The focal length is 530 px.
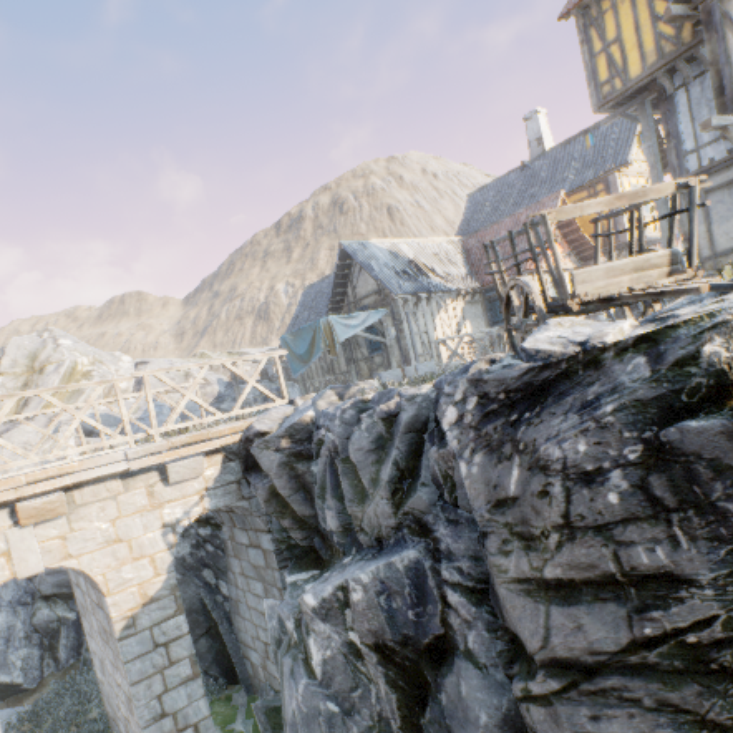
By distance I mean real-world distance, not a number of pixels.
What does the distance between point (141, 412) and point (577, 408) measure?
81.8 ft

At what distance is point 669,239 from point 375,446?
4037mm

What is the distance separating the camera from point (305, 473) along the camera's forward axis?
799cm

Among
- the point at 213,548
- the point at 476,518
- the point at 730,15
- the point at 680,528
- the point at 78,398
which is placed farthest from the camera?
the point at 78,398

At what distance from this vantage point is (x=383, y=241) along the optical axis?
2505cm

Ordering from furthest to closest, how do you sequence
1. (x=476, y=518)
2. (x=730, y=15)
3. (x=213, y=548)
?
(x=730, y=15), (x=213, y=548), (x=476, y=518)

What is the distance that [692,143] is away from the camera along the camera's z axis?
54.3 ft

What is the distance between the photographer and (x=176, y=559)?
11.8 meters

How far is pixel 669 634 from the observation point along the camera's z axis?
3.98 meters

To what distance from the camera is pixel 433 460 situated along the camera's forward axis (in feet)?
19.3

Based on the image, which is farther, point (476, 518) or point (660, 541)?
point (476, 518)

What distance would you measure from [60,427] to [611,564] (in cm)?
2512

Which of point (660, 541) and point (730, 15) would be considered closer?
point (660, 541)

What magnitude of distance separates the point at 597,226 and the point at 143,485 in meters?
7.89

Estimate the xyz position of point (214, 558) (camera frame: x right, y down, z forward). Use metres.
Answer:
(-3.56, 4.52, 11.69)

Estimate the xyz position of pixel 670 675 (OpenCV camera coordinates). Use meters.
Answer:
(2.36, 2.43, 4.04)

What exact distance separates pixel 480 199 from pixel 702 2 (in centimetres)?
1932

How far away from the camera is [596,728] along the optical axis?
424 cm

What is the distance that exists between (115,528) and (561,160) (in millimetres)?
28110

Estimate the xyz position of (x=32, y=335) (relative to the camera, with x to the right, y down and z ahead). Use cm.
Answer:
(-1868, -156, 2868)

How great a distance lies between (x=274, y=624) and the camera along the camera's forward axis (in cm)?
992

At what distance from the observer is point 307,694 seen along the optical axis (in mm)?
6505

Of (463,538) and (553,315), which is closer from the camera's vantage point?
(463,538)
